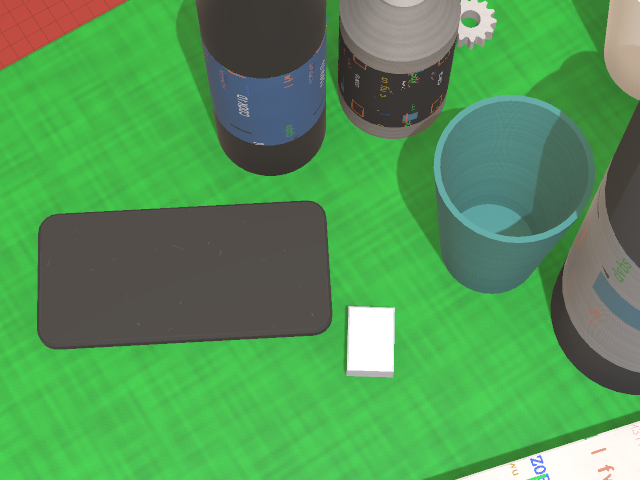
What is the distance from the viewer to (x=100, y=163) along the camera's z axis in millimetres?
778

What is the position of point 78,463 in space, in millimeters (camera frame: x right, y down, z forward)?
(-121, 112, 720)

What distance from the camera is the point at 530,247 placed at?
65.9 cm

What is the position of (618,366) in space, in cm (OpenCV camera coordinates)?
(14.5, 6.1, 69.7)

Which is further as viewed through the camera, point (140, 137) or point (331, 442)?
point (140, 137)

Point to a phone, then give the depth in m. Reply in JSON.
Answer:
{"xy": [183, 275], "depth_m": 0.746}

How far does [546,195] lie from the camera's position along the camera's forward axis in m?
0.724

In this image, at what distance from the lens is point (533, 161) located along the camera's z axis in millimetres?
714

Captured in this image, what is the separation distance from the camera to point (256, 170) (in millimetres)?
770

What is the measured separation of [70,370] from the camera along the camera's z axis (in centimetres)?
73.7

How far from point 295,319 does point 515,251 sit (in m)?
0.132

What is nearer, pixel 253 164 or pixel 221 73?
pixel 221 73

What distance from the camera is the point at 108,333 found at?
73.5 centimetres

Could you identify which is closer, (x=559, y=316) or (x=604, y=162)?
(x=559, y=316)

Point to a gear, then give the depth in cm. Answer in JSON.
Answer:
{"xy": [482, 20], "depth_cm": 79.8}

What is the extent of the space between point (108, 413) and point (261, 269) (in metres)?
0.108

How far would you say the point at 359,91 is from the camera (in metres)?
0.744

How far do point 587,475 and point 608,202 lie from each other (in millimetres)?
156

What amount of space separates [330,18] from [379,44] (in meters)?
0.120
